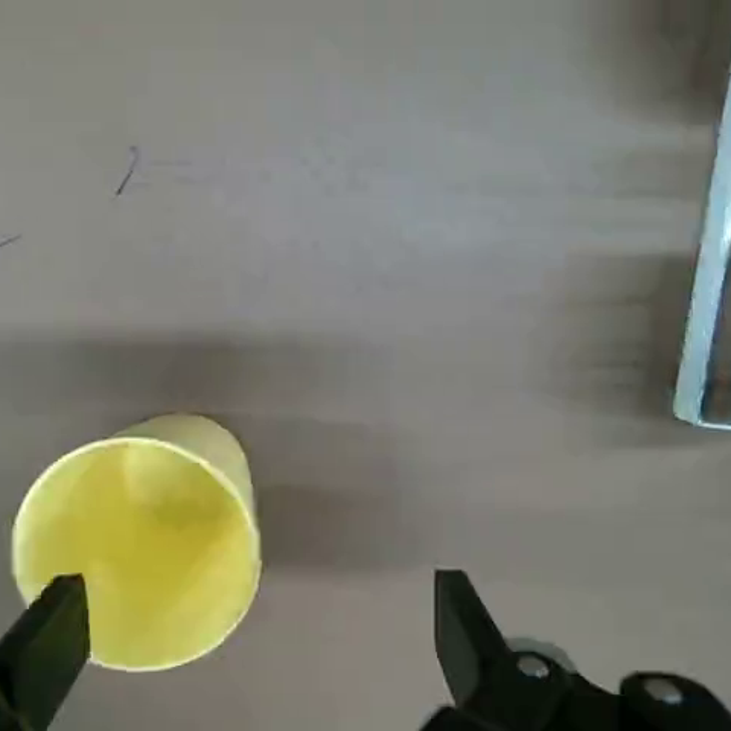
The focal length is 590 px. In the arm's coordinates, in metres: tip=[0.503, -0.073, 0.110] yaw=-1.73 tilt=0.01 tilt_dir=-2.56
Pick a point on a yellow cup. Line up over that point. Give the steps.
Yellow cup: at (136, 539)
Where the gripper would land: (278, 461)
Offset right in the picture ≈ -0.057 m
Offset up in the picture ≈ -0.024 m
Picture right, in the arm's axes = (cos(yaw), sin(yaw)) = (cos(-1.73), sin(-1.73)) = (-0.159, -0.987)
Picture up, in the arm's axes = (-sin(yaw), cos(yaw)) = (0.987, -0.159)
Move = offset right * picture right + offset up * picture up = -0.057 * (-0.159, -0.987) + (-0.024) * (0.987, -0.159) = (-0.015, 0.060) m
Target = tip + move = (0.503, -0.073) + (-0.015, 0.060) = (0.488, -0.013) m
Distance to move = sqrt((-0.015)^2 + 0.060^2) = 0.062 m
Lined up before the move (within 0.02 m)? 0.062 >= 0.02, so no
